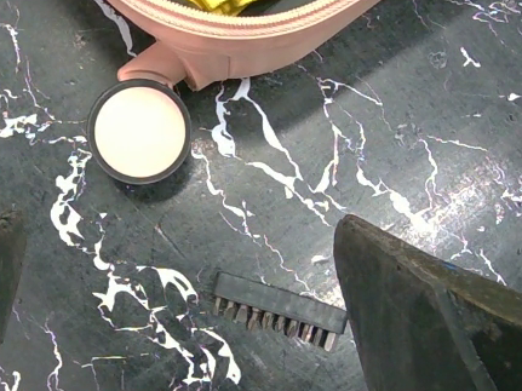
Query: The round wheel lands on which side, left or right, if the image is flipped side-to-side?
Result: Right
Query: As a diptych made by cutting this image in two, which panel omits the round wheel, right or left?
Result: Right
